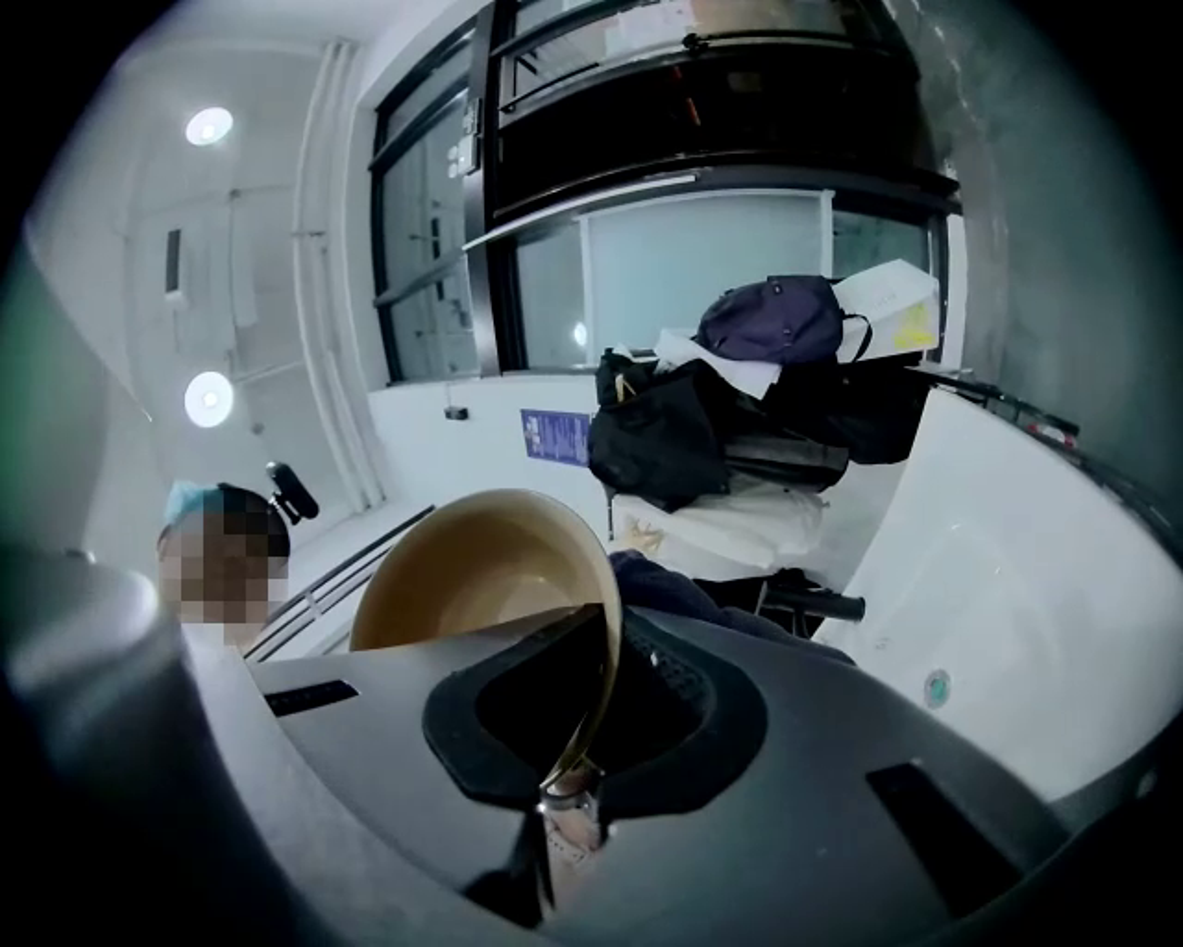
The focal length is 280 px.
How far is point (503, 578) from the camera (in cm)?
13.6
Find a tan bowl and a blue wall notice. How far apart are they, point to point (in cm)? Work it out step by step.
Tan bowl: at (494, 557), depth ≈ 13.7 cm
Blue wall notice: at (557, 435), depth ≈ 144.5 cm
Difference in the image plane ≈ 30.4 cm
Depth difference = 144.5 - 13.7 = 130.8 cm
Total distance = √(difference in the image plane² + depth difference²) = √(30.4² + 130.8²) = 134.3 cm
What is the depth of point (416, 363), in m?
2.460
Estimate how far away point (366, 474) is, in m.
2.625
